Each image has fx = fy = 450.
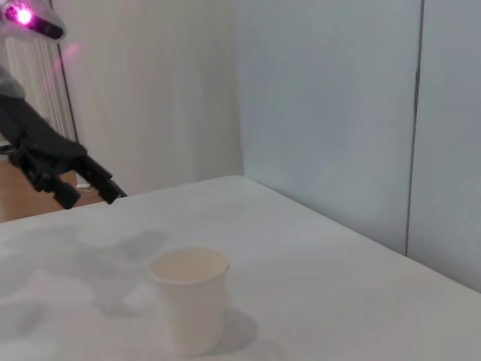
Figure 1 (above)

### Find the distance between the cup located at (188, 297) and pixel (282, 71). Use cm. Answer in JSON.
{"estimate_cm": 47.0}

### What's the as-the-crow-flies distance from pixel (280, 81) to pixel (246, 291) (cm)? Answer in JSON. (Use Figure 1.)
{"estimate_cm": 38.0}

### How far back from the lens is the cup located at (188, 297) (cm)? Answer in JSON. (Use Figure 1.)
{"estimate_cm": 38.4}

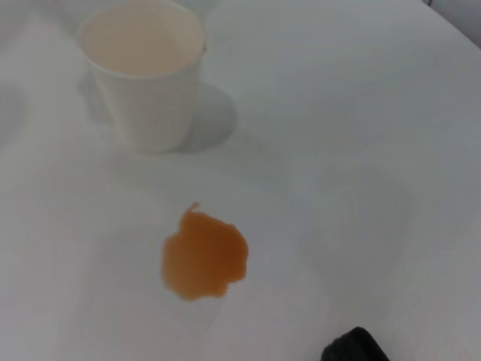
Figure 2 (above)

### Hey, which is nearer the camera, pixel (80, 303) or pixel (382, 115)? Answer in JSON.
{"estimate": "pixel (80, 303)"}

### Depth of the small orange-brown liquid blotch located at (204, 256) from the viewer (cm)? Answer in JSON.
{"estimate_cm": 28.7}

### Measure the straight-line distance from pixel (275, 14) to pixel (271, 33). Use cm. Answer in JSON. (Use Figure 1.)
{"estimate_cm": 3.3}

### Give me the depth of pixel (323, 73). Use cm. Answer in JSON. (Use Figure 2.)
{"estimate_cm": 39.0}

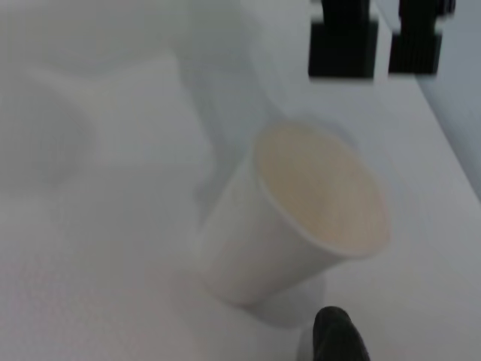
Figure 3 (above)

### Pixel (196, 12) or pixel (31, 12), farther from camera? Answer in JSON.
{"estimate": "pixel (196, 12)"}

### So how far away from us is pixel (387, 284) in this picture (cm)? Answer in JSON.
{"estimate_cm": 32.4}

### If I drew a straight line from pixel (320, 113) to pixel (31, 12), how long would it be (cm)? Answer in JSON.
{"estimate_cm": 23.6}

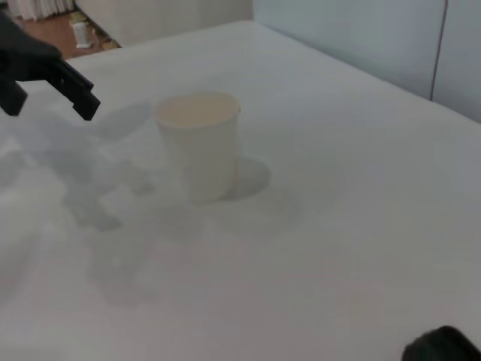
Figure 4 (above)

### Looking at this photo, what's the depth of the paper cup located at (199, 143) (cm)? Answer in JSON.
{"estimate_cm": 36.2}

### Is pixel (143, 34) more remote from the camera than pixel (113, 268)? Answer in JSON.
{"estimate": true}

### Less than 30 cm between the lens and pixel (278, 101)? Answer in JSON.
{"estimate": false}

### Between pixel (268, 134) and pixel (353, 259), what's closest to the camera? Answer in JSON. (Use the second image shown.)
{"estimate": "pixel (353, 259)"}

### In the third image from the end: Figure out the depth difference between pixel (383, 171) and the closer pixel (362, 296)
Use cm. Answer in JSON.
{"estimate_cm": 5.6}

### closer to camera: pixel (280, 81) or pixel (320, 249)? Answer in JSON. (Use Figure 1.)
{"estimate": "pixel (320, 249)"}

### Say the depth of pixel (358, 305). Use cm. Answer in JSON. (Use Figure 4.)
{"estimate_cm": 31.0}

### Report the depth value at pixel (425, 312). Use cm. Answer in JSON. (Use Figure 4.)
{"estimate_cm": 30.1}

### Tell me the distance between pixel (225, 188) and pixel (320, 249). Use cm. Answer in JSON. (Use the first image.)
{"estimate_cm": 29.4}

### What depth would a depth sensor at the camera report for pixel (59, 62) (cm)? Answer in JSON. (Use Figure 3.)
{"estimate_cm": 27.9}

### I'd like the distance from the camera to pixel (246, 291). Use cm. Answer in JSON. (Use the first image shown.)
{"estimate_cm": 52.3}

